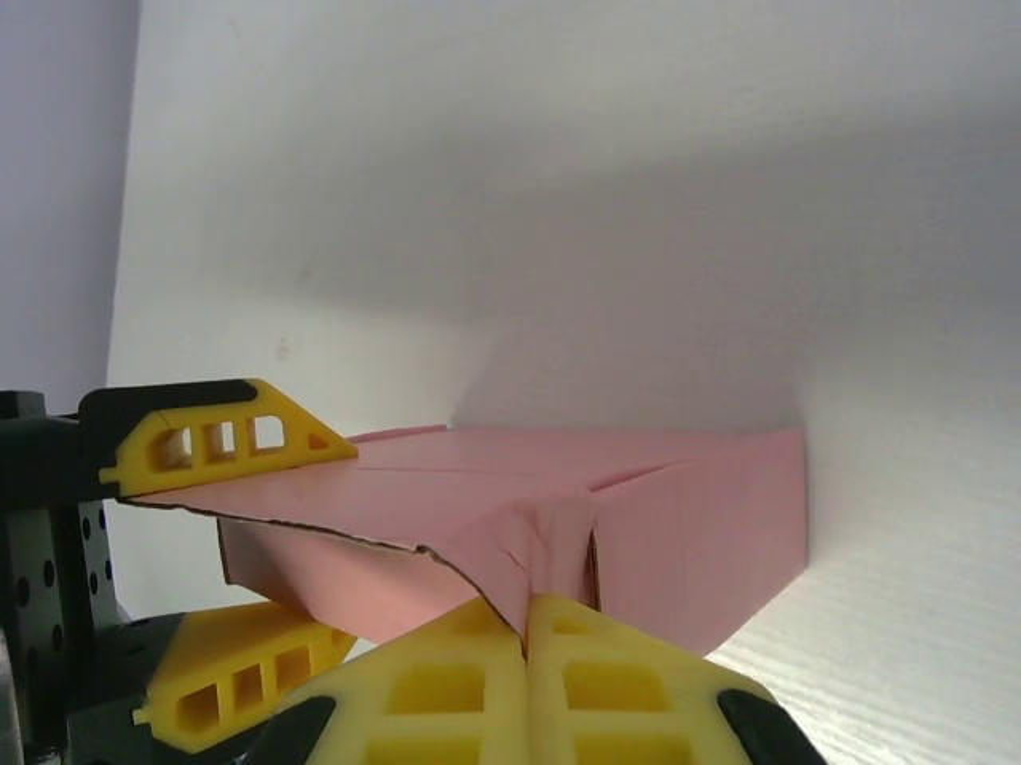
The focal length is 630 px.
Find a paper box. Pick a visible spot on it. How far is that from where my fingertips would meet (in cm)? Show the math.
Where the fingertips would meet: at (520, 618), depth ≈ 9.4 cm
Paper box: at (686, 510), depth ≈ 12.8 cm
Ahead = object depth − fingertip depth = 12.8 − 9.4 = 3.4 cm
Right of the fingertips ≈ 3.5 cm
Down from the fingertips ≈ -0.9 cm
Straight-line distance = √(ahead² + right² + down²) = √(3.4² + 3.5² + (-0.9)²) = 5.0 cm
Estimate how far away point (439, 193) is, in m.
0.29
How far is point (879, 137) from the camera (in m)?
0.17
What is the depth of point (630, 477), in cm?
11.8
